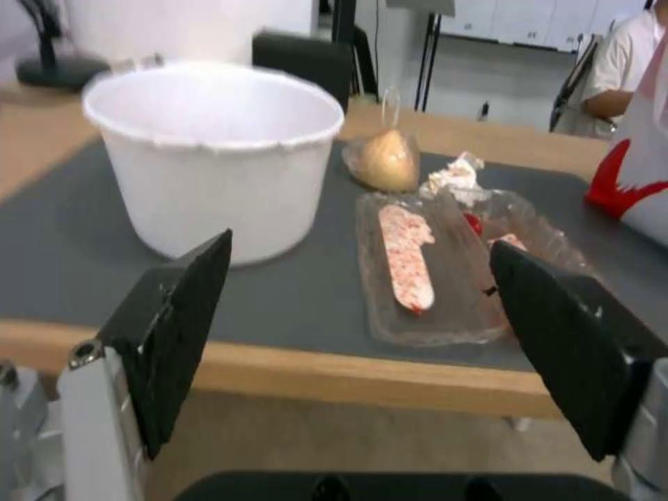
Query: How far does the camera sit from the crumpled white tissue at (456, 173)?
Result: About 46.4cm
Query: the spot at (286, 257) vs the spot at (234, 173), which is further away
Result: The spot at (286, 257)
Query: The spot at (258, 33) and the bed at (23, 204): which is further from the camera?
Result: Not found
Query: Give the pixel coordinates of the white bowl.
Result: (209, 145)
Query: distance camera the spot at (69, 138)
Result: About 45.0cm
